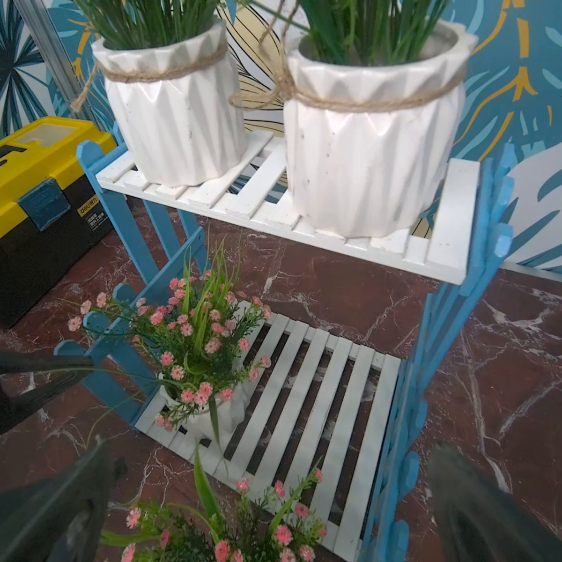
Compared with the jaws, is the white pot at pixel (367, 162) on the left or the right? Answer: right
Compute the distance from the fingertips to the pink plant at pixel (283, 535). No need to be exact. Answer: 0.15 m
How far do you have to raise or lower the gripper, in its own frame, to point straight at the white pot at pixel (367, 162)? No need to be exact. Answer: 0.07 m up
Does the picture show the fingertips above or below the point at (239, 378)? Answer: below
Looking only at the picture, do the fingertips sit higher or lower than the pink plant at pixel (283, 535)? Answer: higher
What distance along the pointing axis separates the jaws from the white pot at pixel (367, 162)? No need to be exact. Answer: 0.09 m
